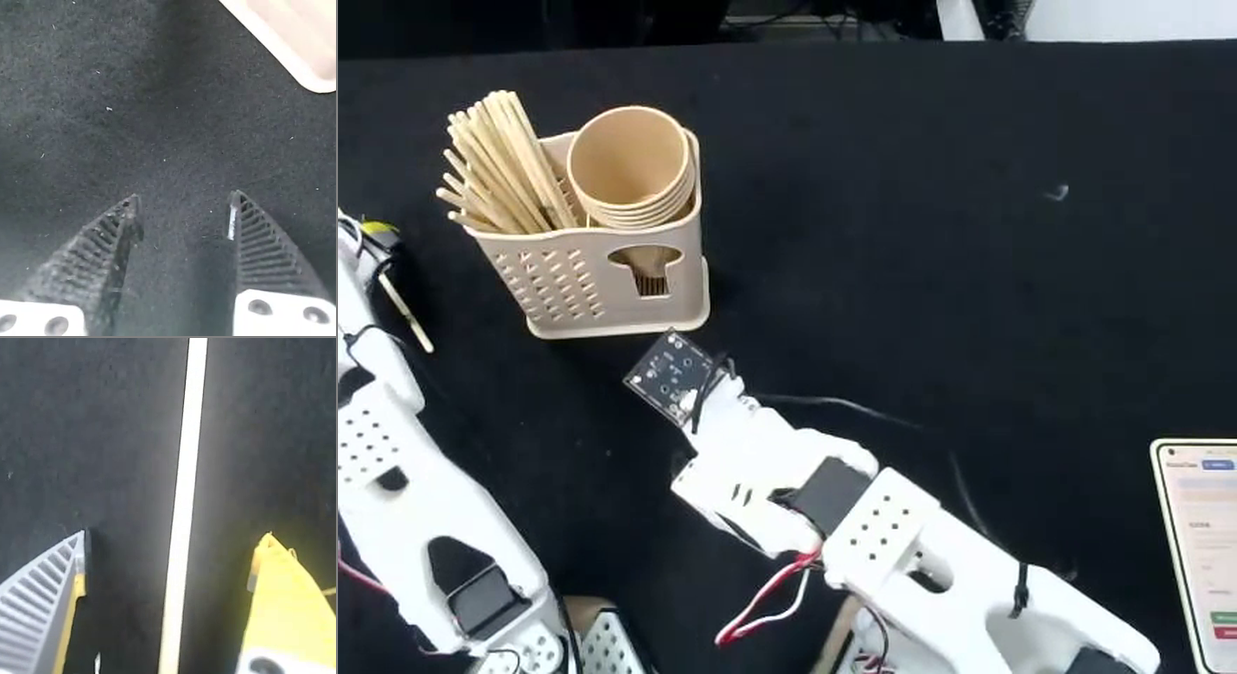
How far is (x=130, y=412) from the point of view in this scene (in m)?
0.151

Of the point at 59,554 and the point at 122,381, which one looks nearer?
the point at 59,554

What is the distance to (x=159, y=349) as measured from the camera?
156 mm

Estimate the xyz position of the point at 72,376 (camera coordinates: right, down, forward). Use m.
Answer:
(-0.038, -0.052, 0.152)

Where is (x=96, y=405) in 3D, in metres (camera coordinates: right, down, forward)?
(-0.028, -0.039, 0.151)

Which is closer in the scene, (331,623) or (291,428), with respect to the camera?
(331,623)

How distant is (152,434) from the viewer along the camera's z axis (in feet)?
0.484

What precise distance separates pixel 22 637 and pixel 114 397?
0.322 feet

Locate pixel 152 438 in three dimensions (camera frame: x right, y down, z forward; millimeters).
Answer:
(-6, -25, 147)

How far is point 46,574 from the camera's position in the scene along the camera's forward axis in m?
0.107

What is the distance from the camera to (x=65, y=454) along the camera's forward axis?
144 mm

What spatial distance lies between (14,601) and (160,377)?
0.330ft

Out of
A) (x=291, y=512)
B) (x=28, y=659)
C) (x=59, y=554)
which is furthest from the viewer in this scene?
(x=291, y=512)

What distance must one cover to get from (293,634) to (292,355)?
11.3cm

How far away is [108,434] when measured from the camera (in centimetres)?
14.9

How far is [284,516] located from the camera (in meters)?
0.139

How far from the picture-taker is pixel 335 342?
0.160 meters

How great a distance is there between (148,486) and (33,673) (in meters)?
0.076

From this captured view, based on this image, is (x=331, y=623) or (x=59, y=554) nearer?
(x=331, y=623)

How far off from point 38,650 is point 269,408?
119 millimetres

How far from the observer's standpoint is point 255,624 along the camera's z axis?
0.093 meters

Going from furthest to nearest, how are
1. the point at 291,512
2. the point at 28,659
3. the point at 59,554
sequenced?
the point at 291,512 → the point at 59,554 → the point at 28,659

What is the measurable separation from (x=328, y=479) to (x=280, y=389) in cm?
3.9
